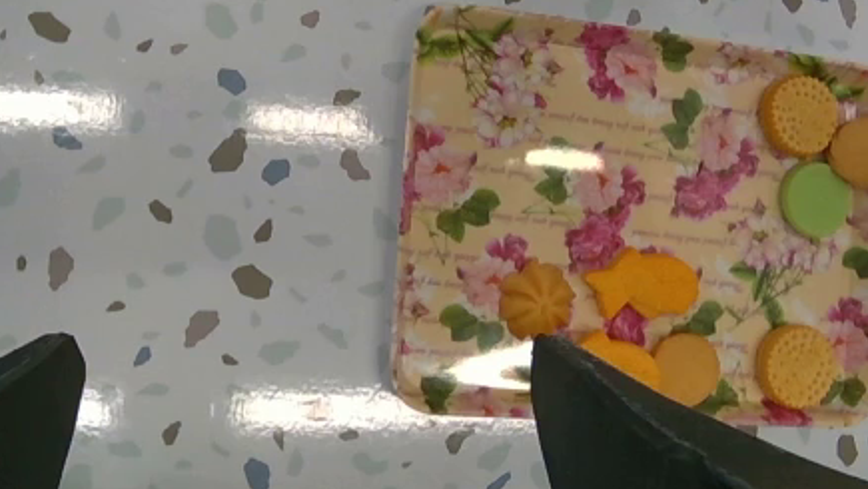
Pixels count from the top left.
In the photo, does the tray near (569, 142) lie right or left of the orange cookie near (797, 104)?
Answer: left
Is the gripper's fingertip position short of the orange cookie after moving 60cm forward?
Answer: no
